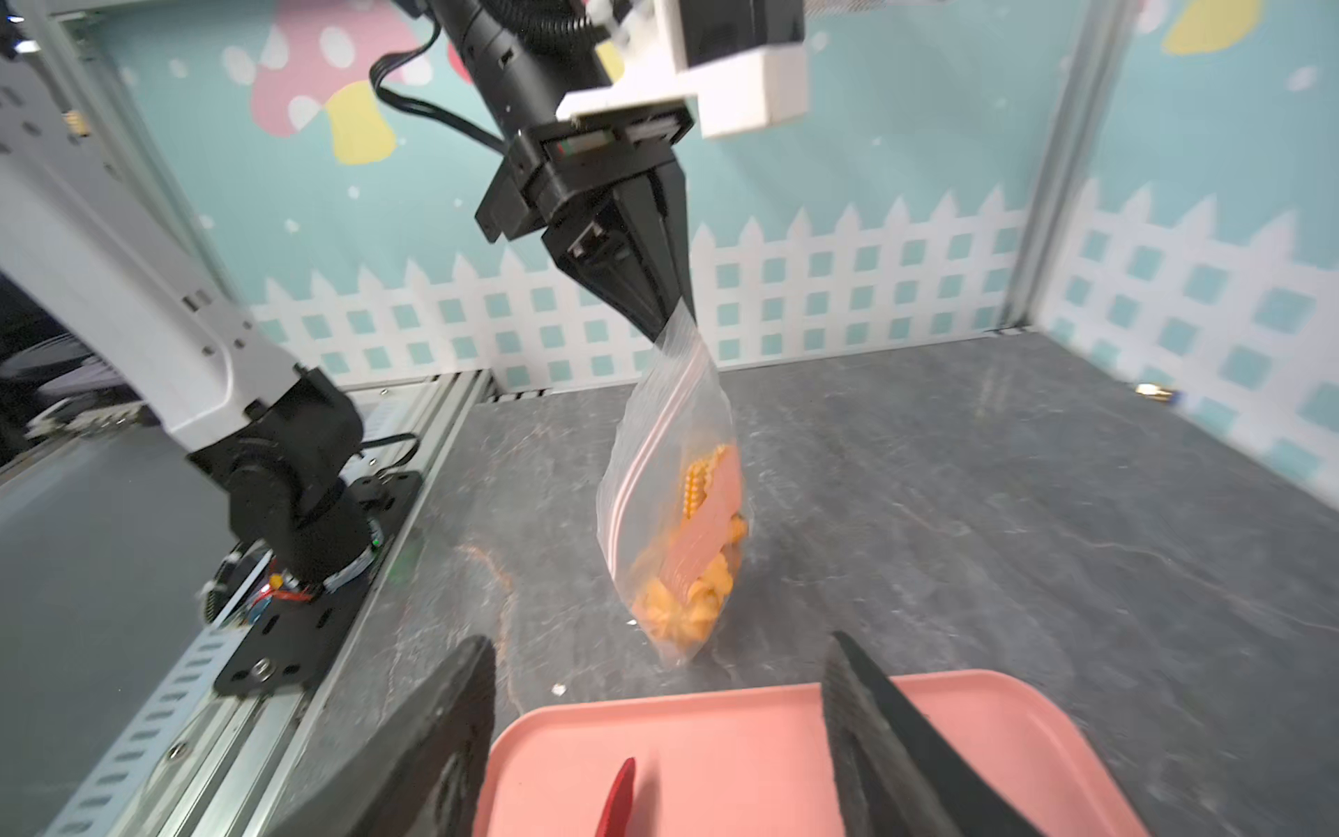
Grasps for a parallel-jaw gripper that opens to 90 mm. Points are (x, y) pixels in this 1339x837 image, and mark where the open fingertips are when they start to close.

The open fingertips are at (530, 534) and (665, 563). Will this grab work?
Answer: No

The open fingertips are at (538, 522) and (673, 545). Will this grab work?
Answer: No

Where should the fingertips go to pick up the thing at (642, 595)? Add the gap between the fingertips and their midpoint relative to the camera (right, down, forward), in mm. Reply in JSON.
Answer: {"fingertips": [[612, 404], [741, 425]], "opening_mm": 66, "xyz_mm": [7, 4, 224]}

